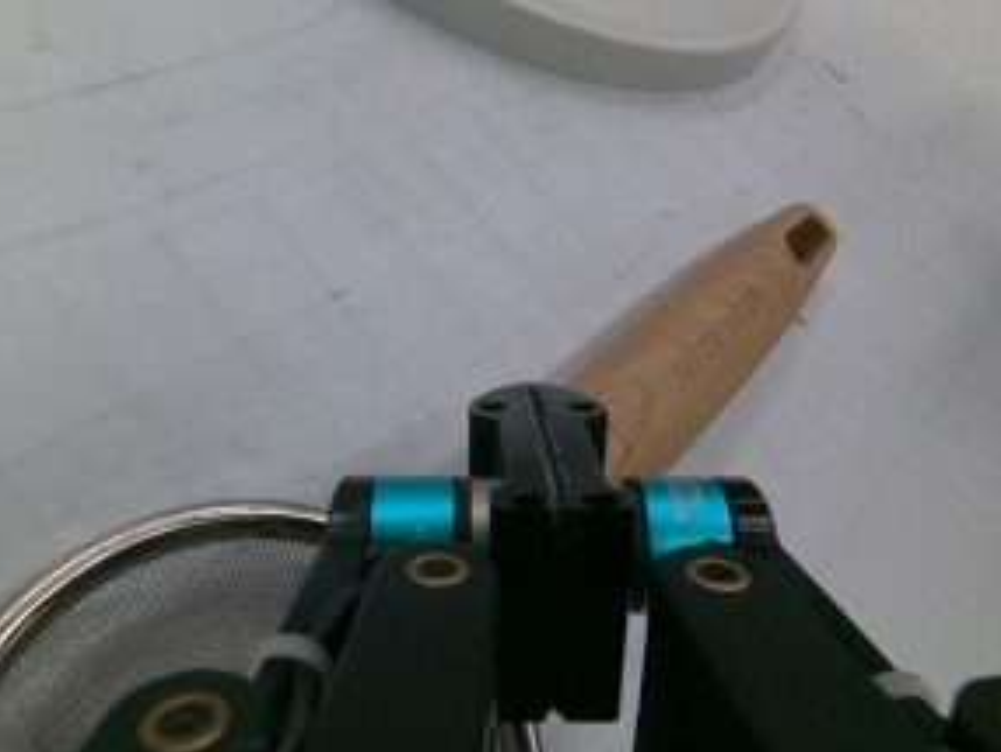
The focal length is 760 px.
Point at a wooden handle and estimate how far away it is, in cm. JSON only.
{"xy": [666, 376], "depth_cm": 12.9}
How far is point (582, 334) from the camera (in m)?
0.152
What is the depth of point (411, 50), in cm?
17.1
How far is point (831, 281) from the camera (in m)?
0.193
